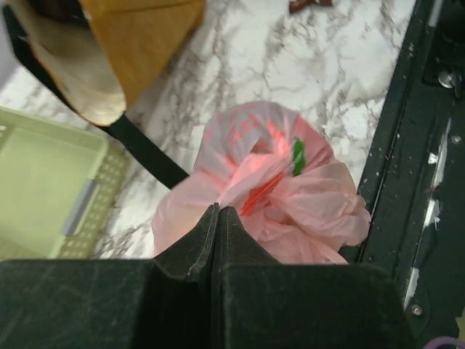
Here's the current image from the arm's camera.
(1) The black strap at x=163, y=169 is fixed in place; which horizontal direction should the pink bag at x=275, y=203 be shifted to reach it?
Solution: left
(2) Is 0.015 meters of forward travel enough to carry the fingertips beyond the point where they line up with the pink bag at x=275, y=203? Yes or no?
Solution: no
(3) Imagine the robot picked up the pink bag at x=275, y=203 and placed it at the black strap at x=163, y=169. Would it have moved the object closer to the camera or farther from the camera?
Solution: farther
